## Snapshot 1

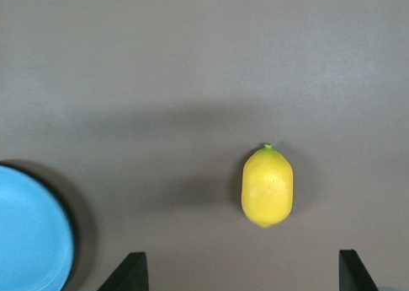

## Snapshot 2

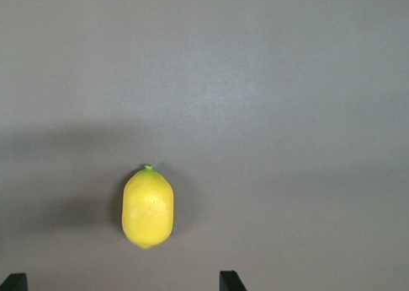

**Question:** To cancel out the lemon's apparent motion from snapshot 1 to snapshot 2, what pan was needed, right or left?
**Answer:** Left

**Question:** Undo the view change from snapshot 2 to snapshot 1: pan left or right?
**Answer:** Right

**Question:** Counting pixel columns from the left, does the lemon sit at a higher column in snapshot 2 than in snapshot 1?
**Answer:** No

